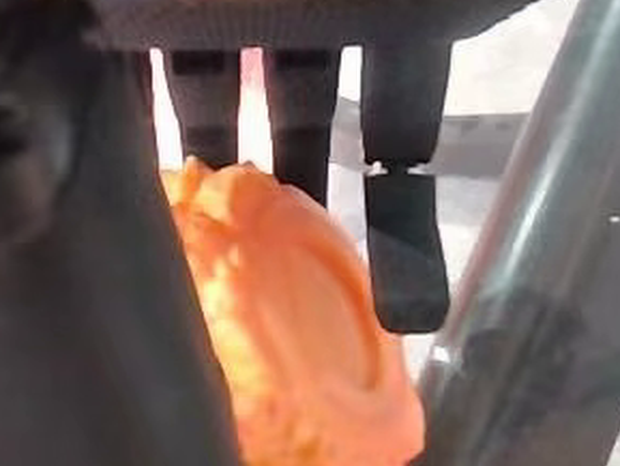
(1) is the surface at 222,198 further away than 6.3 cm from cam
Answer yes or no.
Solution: Yes
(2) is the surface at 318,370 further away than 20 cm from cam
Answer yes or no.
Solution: No
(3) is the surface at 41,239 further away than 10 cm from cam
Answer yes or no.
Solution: No
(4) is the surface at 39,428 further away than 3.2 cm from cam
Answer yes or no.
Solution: Yes
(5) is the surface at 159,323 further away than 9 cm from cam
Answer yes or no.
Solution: No
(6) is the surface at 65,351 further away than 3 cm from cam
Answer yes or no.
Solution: Yes
